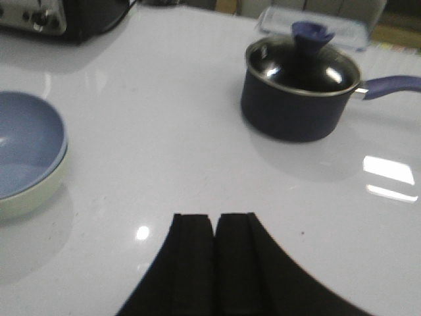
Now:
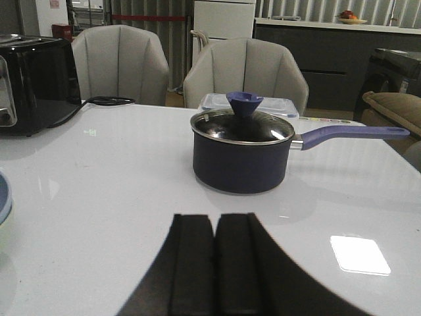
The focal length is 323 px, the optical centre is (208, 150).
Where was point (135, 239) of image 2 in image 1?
[178, 182]
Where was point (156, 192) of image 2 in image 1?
[200, 130]
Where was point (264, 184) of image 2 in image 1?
[313, 134]
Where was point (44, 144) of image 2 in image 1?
[93, 57]
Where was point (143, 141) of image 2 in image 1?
[192, 62]
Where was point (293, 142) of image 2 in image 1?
[355, 92]
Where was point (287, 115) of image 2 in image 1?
[355, 49]
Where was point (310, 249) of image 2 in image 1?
[348, 216]
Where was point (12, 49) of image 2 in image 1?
out of view
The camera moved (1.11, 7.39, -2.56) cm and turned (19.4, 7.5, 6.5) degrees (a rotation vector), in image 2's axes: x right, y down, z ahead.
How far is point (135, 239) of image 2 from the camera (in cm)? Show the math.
In image 1: (178, 182)
Lens distortion: small
With the camera's turn undone = (178, 182) rotated by (-19.4, -7.5, -6.5) degrees = (140, 309)
Shift in y = 309 - 239 = 70 px
Pixels from centre = 309 - 150 = 159 px
Depth = (focal length * move down - pixels from centre * move ahead) / shift = (323 * 7.39 - 159 * (-2.56)) / 70 = (2386.97 - (-407.04)) / 70 = 2794.01 / 70 = 39.9 cm
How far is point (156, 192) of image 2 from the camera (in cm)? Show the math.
In image 1: (200, 130)
Lens distortion: small
With the camera's turn undone = (200, 130) rotated by (-19.4, -7.5, -6.5) degrees = (160, 246)
Shift in y = 246 - 192 = 54 px
Pixels from centre = 246 - 150 = 96 px
Depth = (focal length * move down - pixels from centre * move ahead) / shift = (323 * 7.39 - 96 * (-2.56)) / 54 = (2386.97 - (-245.76)) / 54 = 2632.73 / 54 = 48.8 cm
